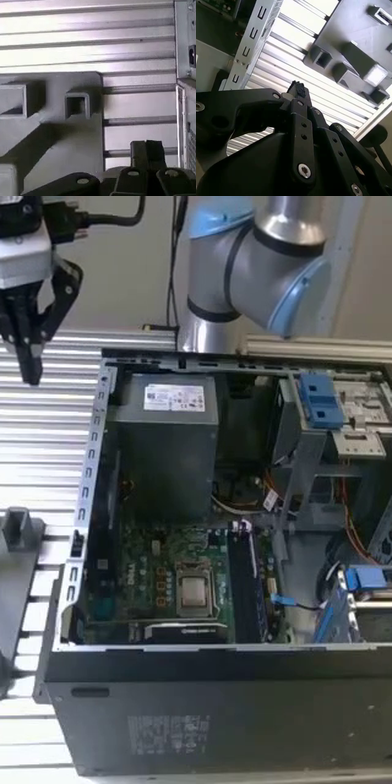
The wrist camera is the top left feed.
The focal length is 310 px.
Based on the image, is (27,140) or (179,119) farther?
(179,119)

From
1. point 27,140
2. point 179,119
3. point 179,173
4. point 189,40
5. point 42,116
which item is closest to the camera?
point 179,173

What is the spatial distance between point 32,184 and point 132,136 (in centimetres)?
13.7

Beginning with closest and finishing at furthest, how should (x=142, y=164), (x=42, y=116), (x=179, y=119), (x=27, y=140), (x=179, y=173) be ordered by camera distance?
(x=179, y=173) < (x=142, y=164) < (x=27, y=140) < (x=179, y=119) < (x=42, y=116)

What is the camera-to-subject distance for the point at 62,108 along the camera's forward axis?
0.383m

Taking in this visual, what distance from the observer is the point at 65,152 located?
391 millimetres

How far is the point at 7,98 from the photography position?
387 millimetres

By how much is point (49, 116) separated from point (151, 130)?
0.125m

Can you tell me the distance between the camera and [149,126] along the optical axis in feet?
1.253

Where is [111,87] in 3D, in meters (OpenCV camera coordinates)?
(0.017, -0.014, 0.379)

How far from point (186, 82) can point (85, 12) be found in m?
0.146

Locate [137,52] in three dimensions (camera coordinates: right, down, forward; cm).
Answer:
(4.8, -5.5, 36.9)

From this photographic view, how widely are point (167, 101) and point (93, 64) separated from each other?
0.100 meters

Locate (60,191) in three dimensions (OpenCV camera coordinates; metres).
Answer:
(-0.012, 0.031, 0.109)

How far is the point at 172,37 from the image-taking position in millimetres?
362

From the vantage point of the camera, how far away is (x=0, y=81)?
38.5cm

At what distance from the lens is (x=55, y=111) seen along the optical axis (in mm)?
384

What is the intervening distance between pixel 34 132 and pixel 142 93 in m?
0.132

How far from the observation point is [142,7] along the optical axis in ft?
1.181

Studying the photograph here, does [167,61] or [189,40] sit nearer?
[189,40]

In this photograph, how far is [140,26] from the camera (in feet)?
1.194

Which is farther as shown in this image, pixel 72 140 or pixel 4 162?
pixel 72 140

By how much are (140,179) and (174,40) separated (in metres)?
0.274
